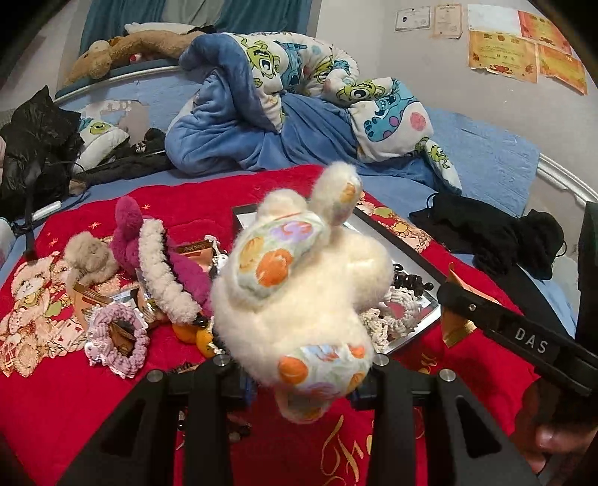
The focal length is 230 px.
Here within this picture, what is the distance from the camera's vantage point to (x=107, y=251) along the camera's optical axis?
246 mm

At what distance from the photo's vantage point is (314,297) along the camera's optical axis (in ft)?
0.224

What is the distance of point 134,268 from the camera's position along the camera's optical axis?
228mm

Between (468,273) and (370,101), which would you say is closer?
(468,273)

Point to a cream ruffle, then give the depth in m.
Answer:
(165, 262), 0.198 m

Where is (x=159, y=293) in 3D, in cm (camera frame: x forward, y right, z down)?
(17.6, -12.6, 3.4)

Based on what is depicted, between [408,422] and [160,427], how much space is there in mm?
70

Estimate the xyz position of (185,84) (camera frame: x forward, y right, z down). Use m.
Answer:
(0.788, -0.562, -0.851)

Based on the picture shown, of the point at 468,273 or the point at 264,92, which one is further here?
the point at 264,92

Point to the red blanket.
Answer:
[75, 404]

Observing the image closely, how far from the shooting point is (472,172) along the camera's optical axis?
0.751 metres

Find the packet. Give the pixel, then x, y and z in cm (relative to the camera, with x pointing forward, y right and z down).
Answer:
(460, 322), at (14.2, 12.6, 5.2)

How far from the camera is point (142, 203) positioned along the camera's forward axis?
1.444 ft

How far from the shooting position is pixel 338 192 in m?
0.073

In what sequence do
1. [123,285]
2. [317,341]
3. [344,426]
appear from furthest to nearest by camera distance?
[123,285] → [344,426] → [317,341]

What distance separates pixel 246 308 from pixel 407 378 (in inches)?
2.34

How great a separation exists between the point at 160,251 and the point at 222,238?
172mm

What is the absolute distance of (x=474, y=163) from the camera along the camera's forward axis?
0.729 meters

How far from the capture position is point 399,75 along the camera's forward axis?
3.085 ft

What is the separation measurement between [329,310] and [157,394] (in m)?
0.064
